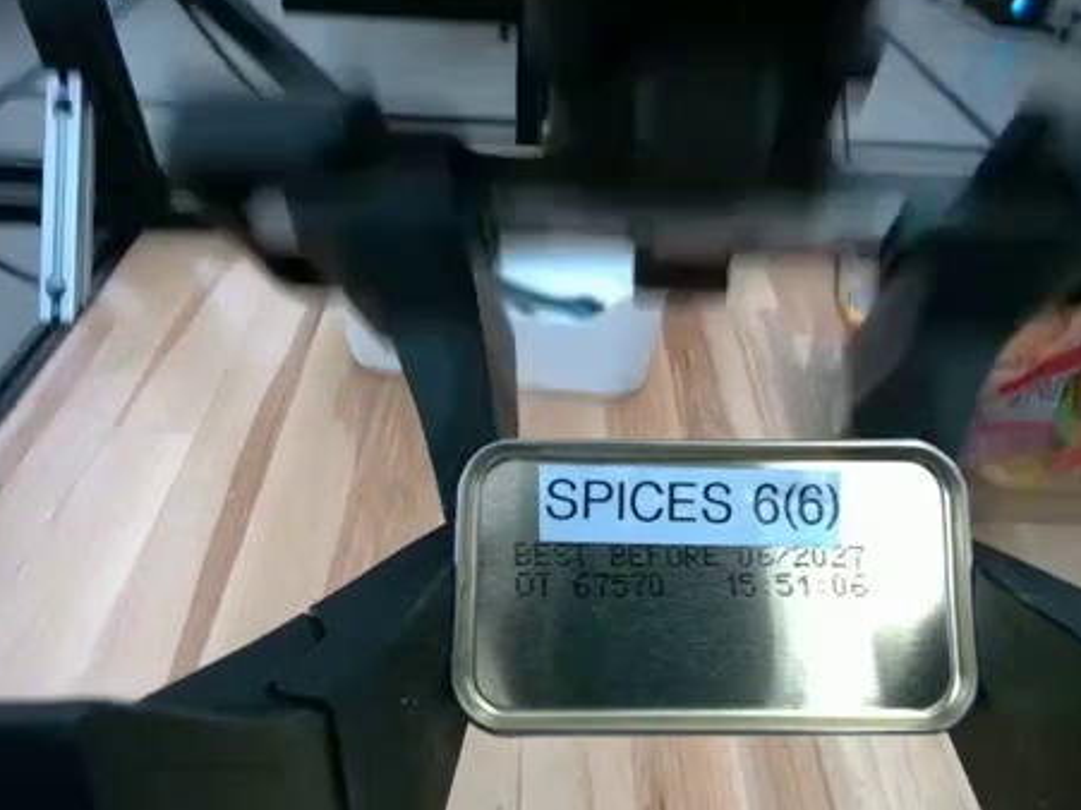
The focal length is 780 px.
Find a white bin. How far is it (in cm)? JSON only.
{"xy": [586, 355], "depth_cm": 43.6}
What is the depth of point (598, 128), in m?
0.136
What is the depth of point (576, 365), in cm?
44.3
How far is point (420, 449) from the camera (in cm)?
42.0
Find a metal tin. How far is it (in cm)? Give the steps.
Position in the image: (734, 597)
Edges: (459, 587), (969, 587)
Size in pixels = 969 − 459 = 510 px
Physical size ≈ 5.7 cm
Depth = focal length × physical size ÷ size in pixels = 780 × 5.7 ÷ 510 = 8.7 cm
